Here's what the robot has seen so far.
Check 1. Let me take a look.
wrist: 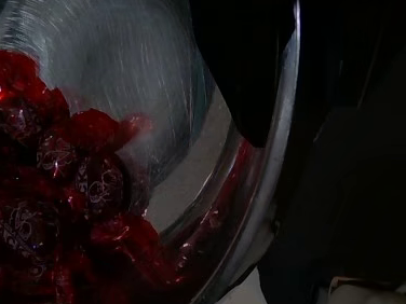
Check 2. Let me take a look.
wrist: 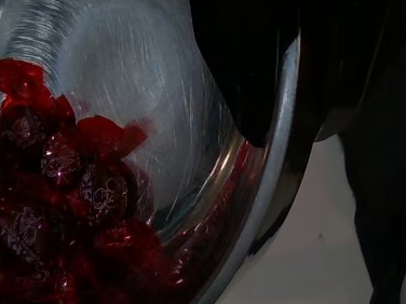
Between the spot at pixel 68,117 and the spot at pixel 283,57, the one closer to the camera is the spot at pixel 283,57.
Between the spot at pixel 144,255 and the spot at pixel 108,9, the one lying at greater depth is the spot at pixel 108,9.
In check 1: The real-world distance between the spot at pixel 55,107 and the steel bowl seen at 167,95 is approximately 5.0 centimetres.
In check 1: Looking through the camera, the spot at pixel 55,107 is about 17.2 centimetres away.
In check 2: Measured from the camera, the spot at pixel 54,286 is 13.7 centimetres away.
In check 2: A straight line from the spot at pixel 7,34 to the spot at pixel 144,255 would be 10.4 centimetres long.
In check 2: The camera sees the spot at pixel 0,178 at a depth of 15.5 centimetres.
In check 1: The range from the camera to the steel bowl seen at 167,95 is 14.8 centimetres.
